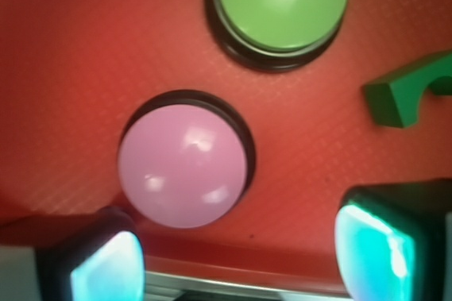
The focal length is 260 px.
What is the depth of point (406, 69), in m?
0.166
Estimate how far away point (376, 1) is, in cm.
17.5
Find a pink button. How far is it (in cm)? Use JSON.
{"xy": [183, 160], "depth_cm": 14.2}
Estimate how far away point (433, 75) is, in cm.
15.1
